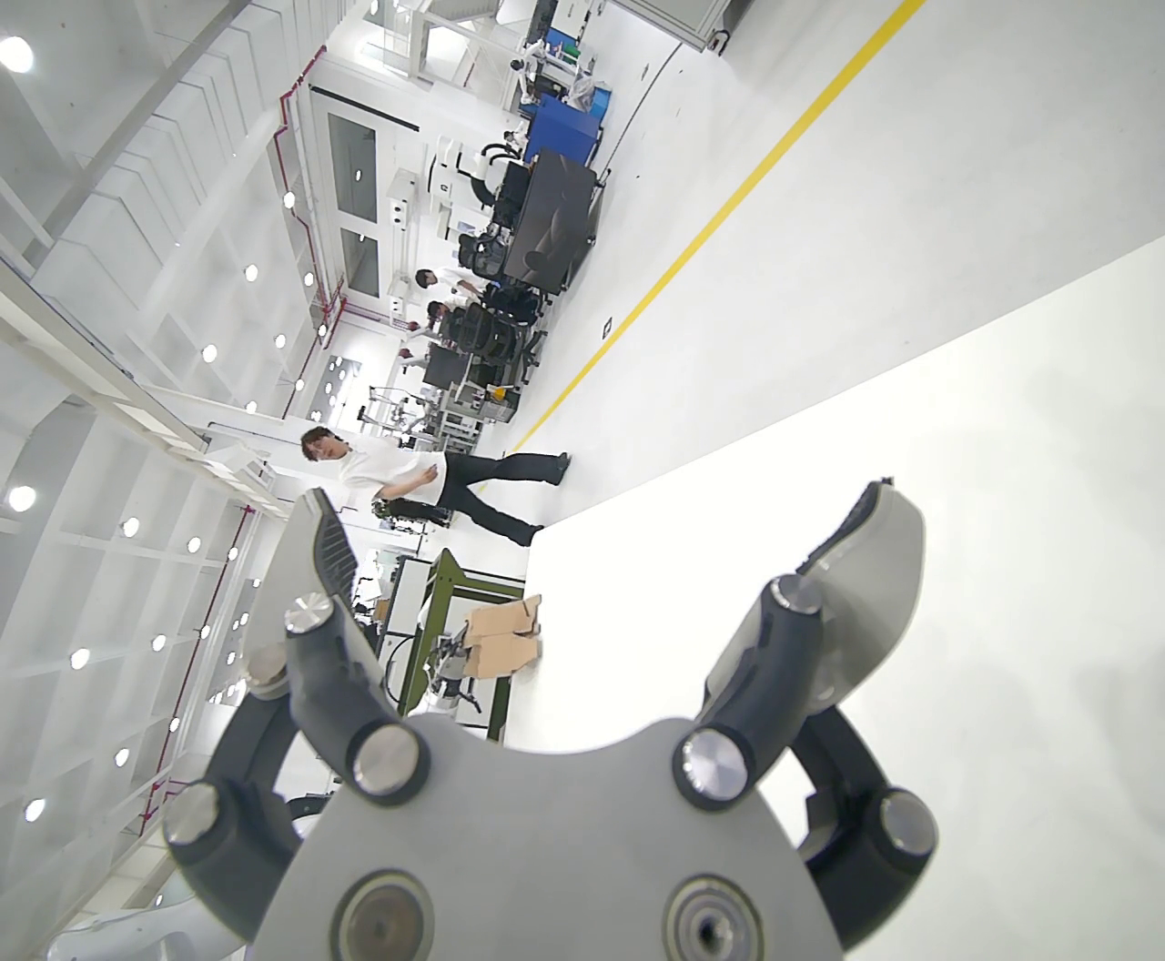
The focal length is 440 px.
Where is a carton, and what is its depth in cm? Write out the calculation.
Pixel: (499, 642)
Endpoints: (501, 605), (505, 675)
Size in pixels = √((505 - 501)² + (675 - 605)²) = 70 px
Actual size ≈ 13.1 cm
Depth = focal length · actual size / size in pixels = 440 · 13.1 / 70 = 82.3 cm
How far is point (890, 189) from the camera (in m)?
1.030
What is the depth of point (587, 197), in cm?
306.8
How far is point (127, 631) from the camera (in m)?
4.447
